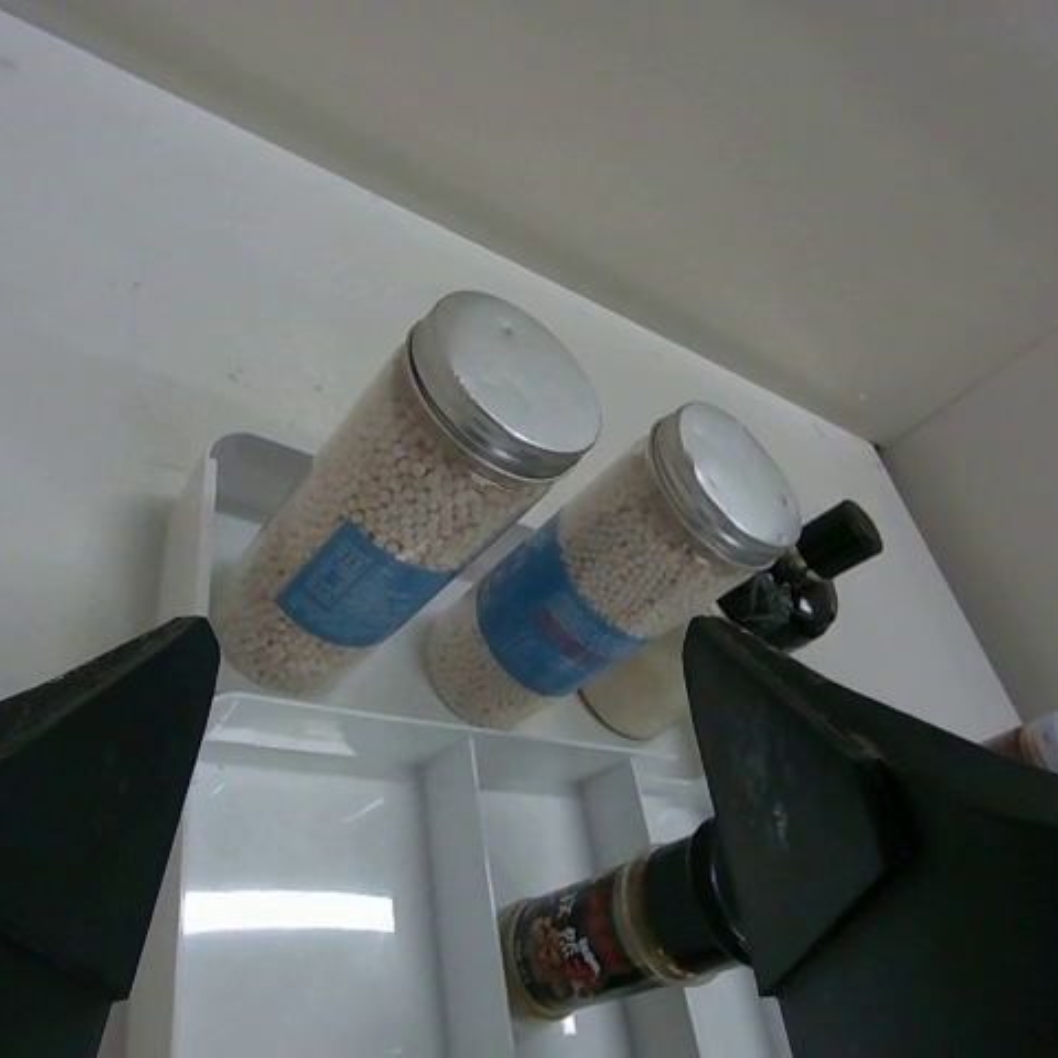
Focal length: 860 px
Question: Camera distance of the tray at <360, 827>? Measure in inches. A rough figure will do. Leave out the unit.
Answer: 12

Question: Find the real distance, not the image one, between the round silver-lidded jar at <481, 413> and the blue label at <545, 633>. Measure in inches. A rough figure will do. Leave out the unit.
Answer: 5

Question: Need depth of the round silver-lidded jar at <481, 413> from the camera. Measure in inches. A rough figure will do. Leave out the unit.
Answer: 8

Question: What gripper opening do I need for the round silver-lidded jar at <481, 413>? Measure in inches. A rough figure will do. Leave out the unit.
Answer: 2

